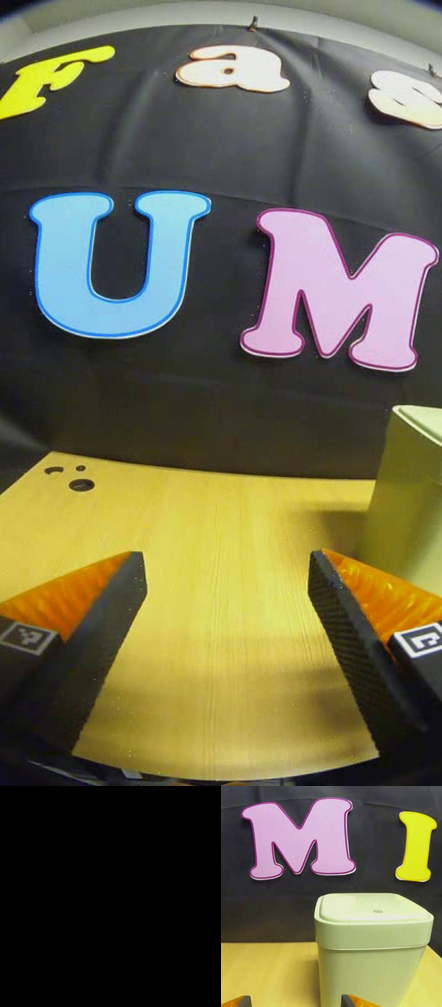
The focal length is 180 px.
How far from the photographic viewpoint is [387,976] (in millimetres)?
269

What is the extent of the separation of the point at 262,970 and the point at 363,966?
0.418 meters

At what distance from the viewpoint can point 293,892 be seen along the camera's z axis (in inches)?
24.08

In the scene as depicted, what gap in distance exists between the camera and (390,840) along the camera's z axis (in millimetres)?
568

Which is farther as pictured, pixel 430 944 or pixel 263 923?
pixel 430 944

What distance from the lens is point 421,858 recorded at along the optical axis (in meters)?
0.596

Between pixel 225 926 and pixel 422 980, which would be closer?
pixel 422 980

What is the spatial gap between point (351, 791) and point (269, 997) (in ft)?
2.458

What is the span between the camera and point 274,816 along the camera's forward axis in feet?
1.641

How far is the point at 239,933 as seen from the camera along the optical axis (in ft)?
2.215

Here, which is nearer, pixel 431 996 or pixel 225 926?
pixel 431 996

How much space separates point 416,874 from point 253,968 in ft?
2.311

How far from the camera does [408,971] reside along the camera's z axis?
0.878 feet

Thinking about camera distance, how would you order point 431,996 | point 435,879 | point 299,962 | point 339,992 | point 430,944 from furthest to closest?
1. point 430,944
2. point 435,879
3. point 299,962
4. point 431,996
5. point 339,992

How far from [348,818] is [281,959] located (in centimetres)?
60.1

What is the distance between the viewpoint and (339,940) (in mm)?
253

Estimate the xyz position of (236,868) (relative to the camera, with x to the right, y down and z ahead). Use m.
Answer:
(-0.313, -0.121, 0.549)

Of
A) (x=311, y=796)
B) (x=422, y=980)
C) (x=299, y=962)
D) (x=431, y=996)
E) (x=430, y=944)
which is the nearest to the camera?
(x=431, y=996)

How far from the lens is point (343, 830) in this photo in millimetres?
544

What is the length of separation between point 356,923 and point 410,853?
1.564 ft

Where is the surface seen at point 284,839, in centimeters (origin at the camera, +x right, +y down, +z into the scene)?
(-13.9, -20.8, 53.6)

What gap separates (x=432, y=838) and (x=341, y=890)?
429 mm

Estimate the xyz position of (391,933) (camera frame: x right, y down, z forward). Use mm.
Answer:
(90, 57, 250)
